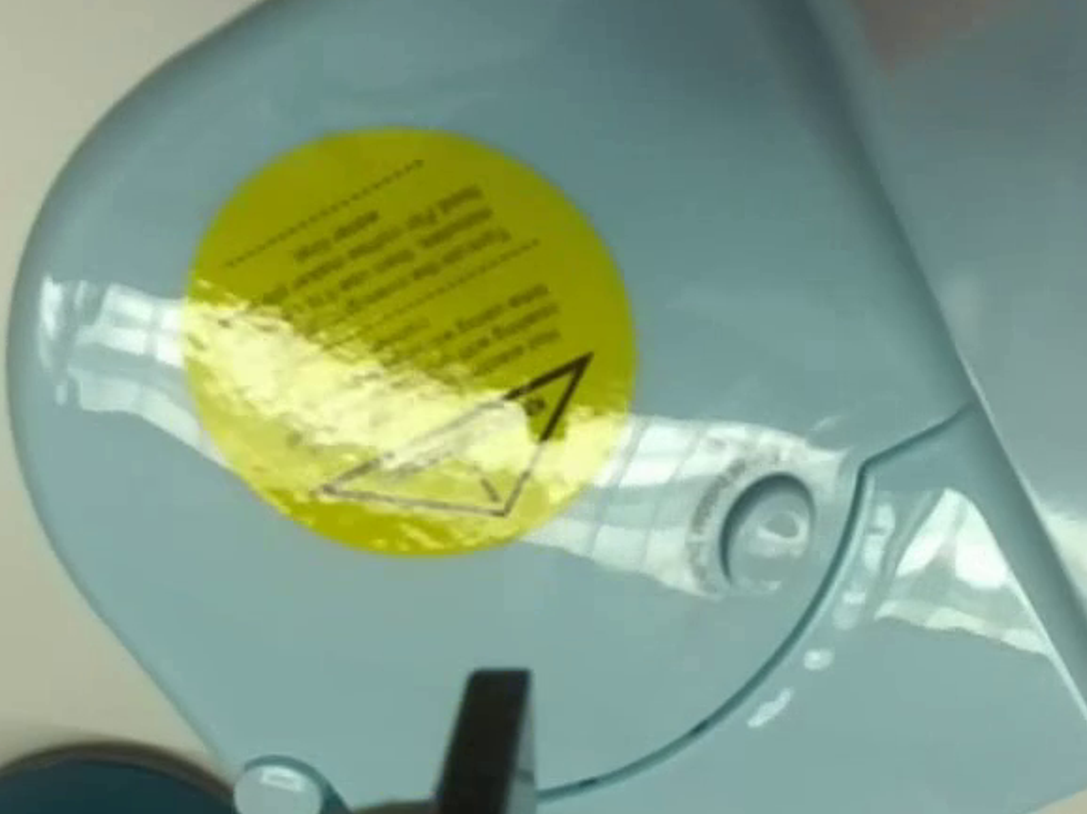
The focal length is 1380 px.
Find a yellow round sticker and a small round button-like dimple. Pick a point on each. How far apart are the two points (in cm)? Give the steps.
Yellow round sticker: at (410, 307), depth ~ 19.5 cm
Small round button-like dimple: at (770, 523), depth ~ 21.2 cm
Difference in the image plane ~ 6.1 cm
Depth difference = 21.2 - 19.5 = 1.7 cm
Straight-line distance = sqrt(difference in the image plane**2 + depth difference**2) = sqrt(6.1**2 + 1.7**2) = 6.3 cm
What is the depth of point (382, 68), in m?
0.180
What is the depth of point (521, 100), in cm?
18.2
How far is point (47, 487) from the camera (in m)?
0.209
